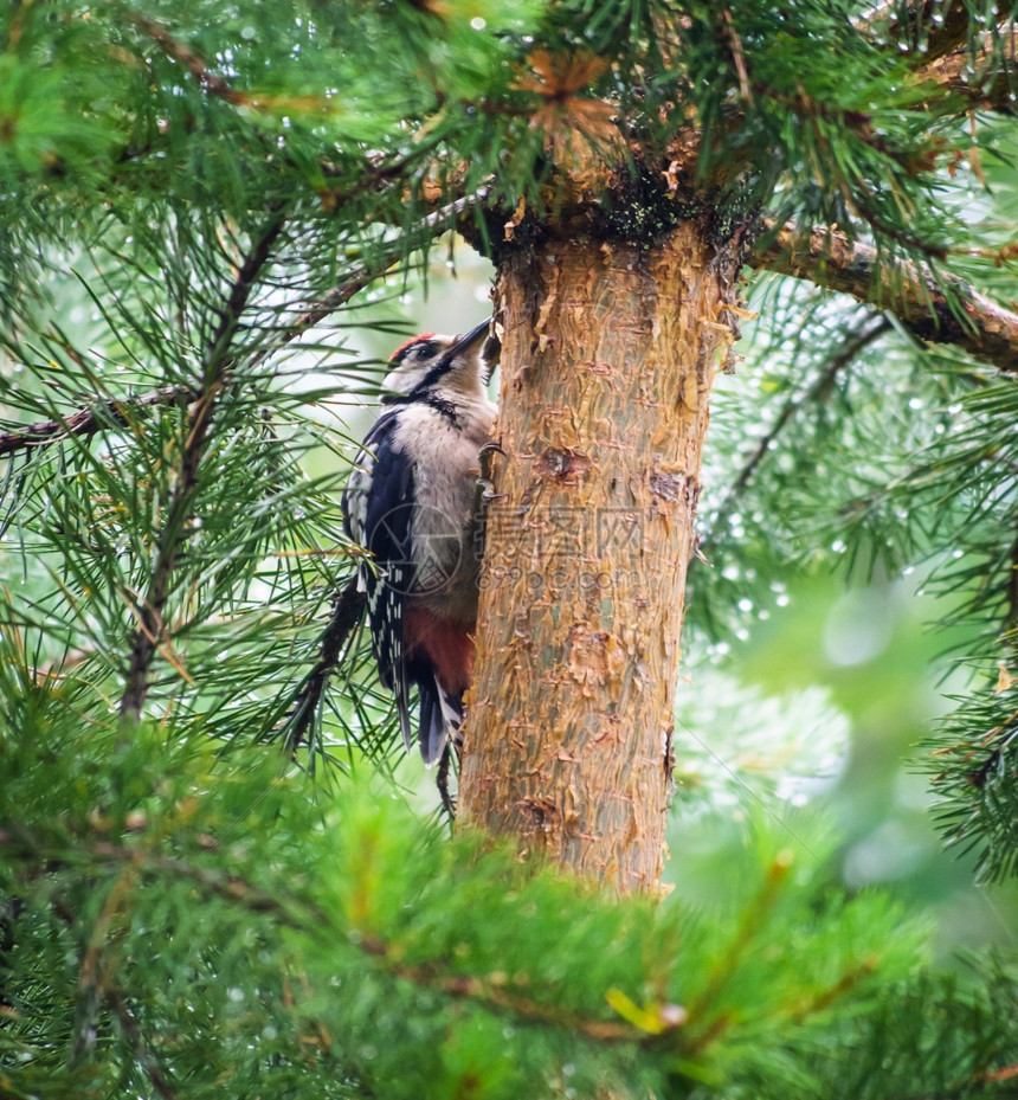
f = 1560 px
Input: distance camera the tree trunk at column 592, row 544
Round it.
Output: 60 cm
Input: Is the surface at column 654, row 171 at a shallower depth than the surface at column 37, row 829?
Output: no
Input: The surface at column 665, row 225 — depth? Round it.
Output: 62 cm
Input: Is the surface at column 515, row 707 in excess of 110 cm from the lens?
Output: no
